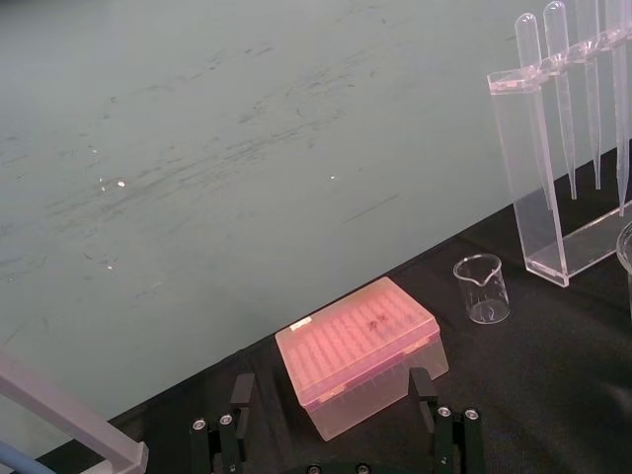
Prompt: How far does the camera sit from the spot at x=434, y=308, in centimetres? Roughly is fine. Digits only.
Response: 39

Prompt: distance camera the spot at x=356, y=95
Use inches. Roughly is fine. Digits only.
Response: 25

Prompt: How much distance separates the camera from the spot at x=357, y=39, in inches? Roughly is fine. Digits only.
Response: 24

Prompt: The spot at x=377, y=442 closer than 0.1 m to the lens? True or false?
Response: false

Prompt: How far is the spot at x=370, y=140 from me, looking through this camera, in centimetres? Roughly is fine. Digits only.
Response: 67

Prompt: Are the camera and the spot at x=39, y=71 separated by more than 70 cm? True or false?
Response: false

